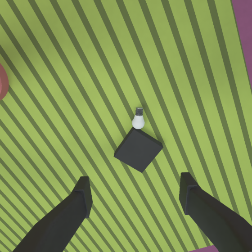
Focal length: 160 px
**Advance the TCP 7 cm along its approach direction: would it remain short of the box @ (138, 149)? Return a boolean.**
True

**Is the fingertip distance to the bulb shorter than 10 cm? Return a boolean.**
False

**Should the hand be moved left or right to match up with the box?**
right

